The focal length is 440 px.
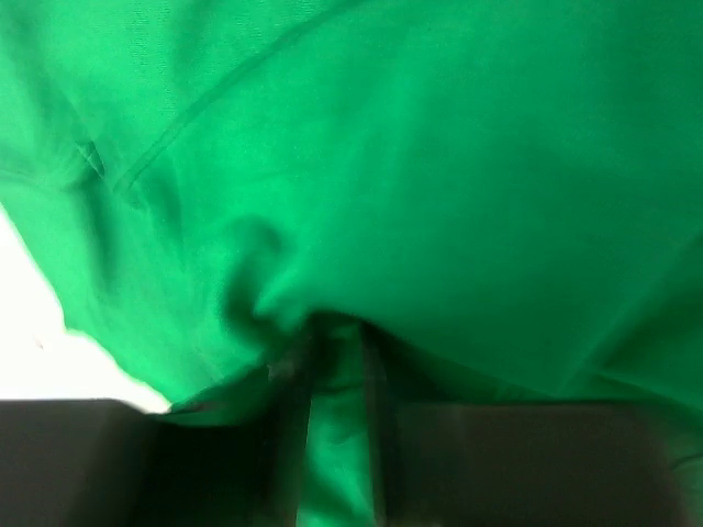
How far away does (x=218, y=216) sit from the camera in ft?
0.383

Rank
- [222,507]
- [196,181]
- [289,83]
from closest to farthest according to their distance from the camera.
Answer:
[222,507] < [289,83] < [196,181]

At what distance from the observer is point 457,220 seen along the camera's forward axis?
8.4cm

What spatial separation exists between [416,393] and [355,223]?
38mm

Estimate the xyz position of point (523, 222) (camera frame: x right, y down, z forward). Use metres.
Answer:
(0.031, -0.008, 0.078)

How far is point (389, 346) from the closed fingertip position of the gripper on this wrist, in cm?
4.1

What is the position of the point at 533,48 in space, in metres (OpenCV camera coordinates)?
(0.026, -0.031, 0.062)

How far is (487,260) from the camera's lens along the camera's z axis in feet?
0.282

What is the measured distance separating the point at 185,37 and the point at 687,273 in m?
0.104

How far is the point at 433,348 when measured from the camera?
10.8 centimetres

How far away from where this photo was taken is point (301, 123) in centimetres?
8.9

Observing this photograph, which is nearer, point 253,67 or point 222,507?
point 222,507

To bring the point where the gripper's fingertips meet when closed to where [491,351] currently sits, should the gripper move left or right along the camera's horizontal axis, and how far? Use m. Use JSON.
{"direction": "right", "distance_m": 0.037}

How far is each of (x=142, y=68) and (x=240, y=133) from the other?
1.16 inches

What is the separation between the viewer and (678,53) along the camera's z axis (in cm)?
5.6

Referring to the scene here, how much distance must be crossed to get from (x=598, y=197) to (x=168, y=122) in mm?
96

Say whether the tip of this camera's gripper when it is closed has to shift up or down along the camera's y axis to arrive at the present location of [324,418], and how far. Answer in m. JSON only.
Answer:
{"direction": "down", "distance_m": 0.029}

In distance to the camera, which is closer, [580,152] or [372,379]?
[580,152]

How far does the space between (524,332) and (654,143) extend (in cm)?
4.4

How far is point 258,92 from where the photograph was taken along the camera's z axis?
8.9 centimetres

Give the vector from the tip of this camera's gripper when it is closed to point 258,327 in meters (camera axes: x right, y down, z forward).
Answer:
(-0.024, 0.000, -0.014)

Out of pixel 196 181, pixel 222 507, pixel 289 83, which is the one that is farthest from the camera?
pixel 196 181

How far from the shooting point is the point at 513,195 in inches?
3.01

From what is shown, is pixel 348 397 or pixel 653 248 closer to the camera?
pixel 653 248

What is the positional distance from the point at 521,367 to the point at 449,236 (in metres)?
0.037

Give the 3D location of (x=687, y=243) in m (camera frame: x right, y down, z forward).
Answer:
(0.054, -0.004, 0.069)

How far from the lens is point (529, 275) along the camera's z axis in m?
0.084
